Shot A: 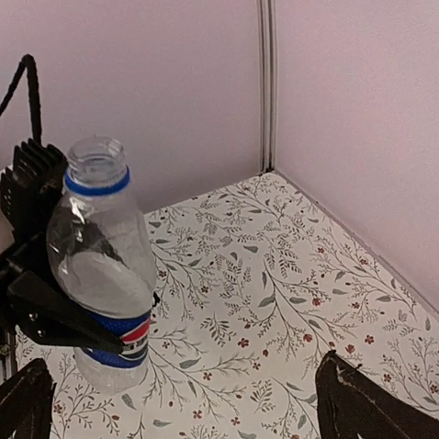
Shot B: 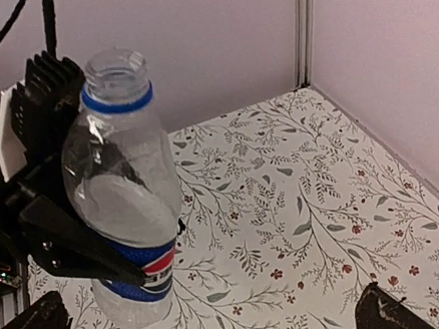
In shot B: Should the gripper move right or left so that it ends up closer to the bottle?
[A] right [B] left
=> B
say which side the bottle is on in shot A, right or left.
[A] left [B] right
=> A
